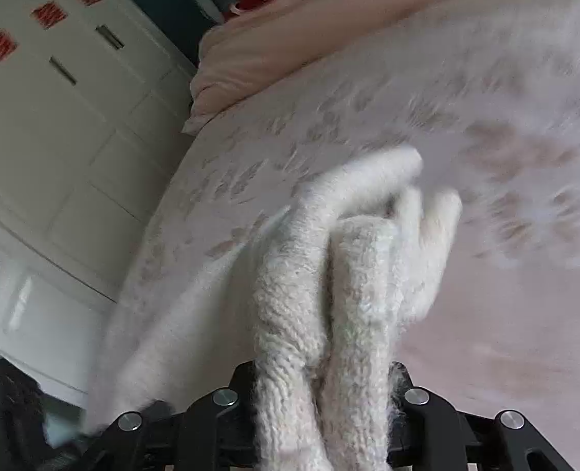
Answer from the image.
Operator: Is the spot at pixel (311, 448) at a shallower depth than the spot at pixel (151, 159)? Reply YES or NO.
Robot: YES
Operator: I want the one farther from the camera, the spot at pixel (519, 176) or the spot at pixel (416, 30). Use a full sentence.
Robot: Looking at the spot at pixel (519, 176) and the spot at pixel (416, 30), the one further back is the spot at pixel (416, 30).
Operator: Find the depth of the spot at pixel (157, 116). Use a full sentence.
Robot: From the lens, the spot at pixel (157, 116) is about 1309 mm away.
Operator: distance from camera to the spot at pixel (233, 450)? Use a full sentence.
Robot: From the viewpoint of this photo, the spot at pixel (233, 450) is 66 mm away.
